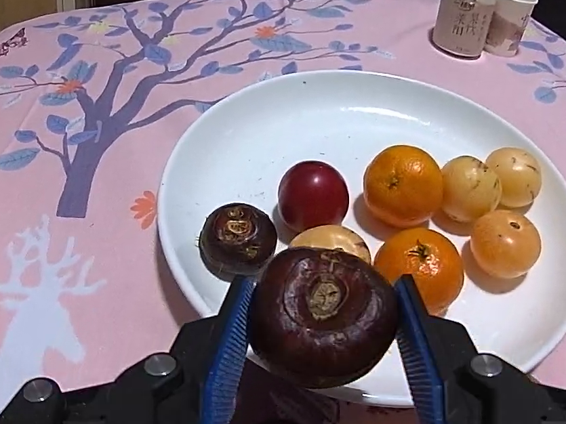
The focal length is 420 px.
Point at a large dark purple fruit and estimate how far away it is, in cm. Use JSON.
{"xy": [325, 311], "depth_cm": 10.4}
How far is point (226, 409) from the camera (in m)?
0.079
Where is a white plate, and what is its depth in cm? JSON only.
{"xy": [328, 118], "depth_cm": 31.7}
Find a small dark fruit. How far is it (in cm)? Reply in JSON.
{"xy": [238, 241], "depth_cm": 20.0}
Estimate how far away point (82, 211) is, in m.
0.241
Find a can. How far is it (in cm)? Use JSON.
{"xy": [463, 26], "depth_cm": 44.0}
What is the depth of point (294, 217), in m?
0.218
